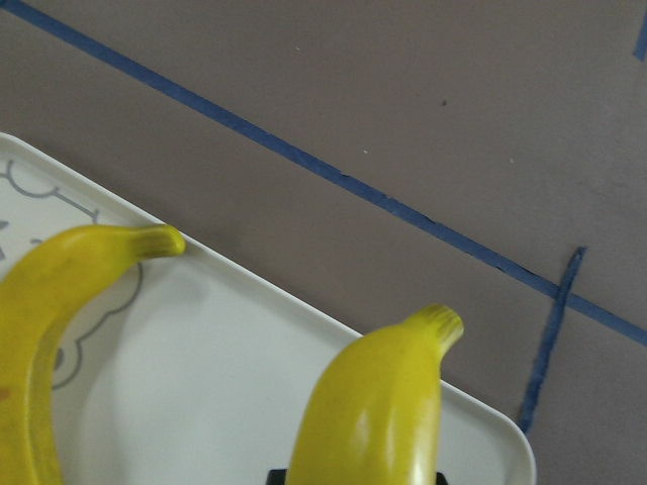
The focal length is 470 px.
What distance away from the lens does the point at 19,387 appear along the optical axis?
0.22 m

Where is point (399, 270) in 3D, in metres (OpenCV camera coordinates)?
(0.048, 0.016, 0.300)

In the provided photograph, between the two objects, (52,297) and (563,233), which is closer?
(52,297)

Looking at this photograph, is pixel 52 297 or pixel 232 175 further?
pixel 232 175

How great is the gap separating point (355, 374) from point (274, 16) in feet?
0.86

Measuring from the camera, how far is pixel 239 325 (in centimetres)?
27.5

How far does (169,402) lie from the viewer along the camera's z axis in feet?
0.85

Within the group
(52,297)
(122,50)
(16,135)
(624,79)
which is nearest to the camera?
(52,297)

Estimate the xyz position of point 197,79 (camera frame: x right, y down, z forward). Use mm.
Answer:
(-81, -106, 301)

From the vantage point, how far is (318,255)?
29.3 cm

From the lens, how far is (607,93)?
35.4 cm

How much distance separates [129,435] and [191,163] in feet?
0.53

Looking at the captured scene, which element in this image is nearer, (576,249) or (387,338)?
(387,338)

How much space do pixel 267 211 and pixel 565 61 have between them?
0.26 meters

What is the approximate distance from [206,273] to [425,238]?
140mm

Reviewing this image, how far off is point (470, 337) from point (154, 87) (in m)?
0.26

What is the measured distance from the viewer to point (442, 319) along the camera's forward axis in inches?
7.59

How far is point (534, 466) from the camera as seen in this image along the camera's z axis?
275 mm

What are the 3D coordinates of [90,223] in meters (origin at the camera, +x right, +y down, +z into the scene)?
(-0.135, -0.012, 0.272)

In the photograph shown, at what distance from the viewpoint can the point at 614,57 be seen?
362mm

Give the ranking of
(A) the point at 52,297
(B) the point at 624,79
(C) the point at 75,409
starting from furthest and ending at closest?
(B) the point at 624,79
(C) the point at 75,409
(A) the point at 52,297

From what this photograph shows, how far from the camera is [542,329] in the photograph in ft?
1.01

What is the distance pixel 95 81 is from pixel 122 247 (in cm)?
11.8
